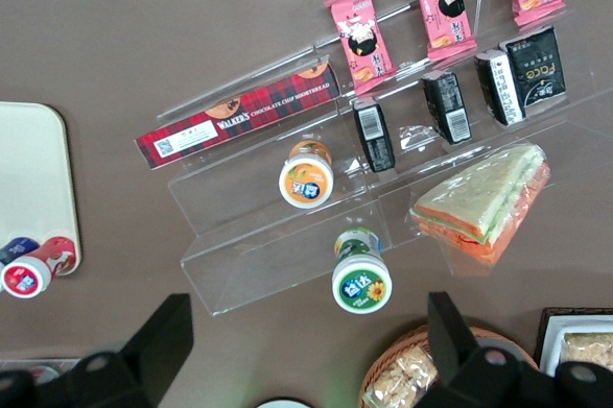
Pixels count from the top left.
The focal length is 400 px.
Input: Starting at the sandwich @ [486, 205] in the picture, which horizontal direction leads away from the green-lidded cup @ [362, 281], right or left?
Output: Right.
Input: Which direction, left or right, would the green-lidded cup @ [362, 281] need to go to end up on the other side of the sandwich @ [486, 205] as seen by the camera?
Output: Right.
Input: Suppose you tipped the photo onto its side so its top edge faced right. Which of the sandwich @ [486, 205] or the green-lidded cup @ [362, 281] would sit nearer the left edge?
Output: The green-lidded cup.
